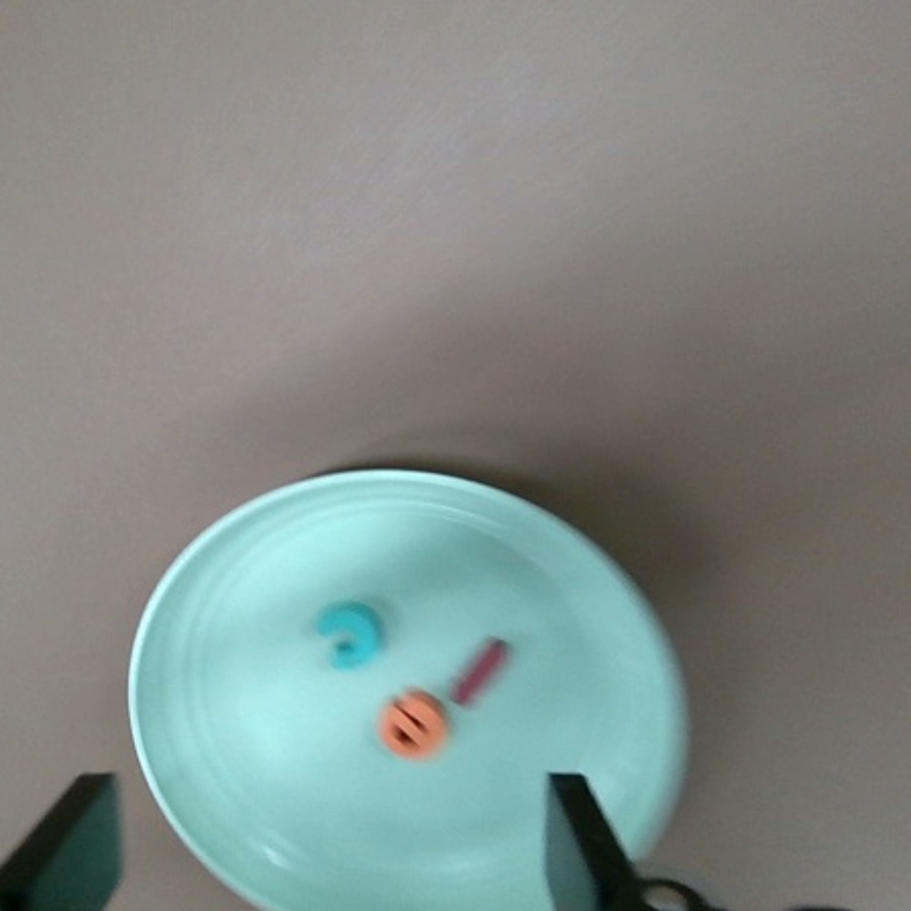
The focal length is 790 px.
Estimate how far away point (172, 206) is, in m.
0.263
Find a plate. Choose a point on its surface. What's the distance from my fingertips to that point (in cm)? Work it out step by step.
Where the fingertips would meet: at (333, 796), depth ≈ 16.4 cm
Plate: at (235, 795), depth ≈ 31.3 cm
Forward = object depth - fingertip depth = 31.3 - 16.4 = 14.9 cm
Right of the fingertips ≈ -4.8 cm
Down from the fingertips ≈ 5.6 cm
Total distance = √(forward² + right² + down²) = √(14.9² + (-4.8)² + 5.6²) = 16.6 cm
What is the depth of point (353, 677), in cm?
30.0
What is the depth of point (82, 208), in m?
0.266
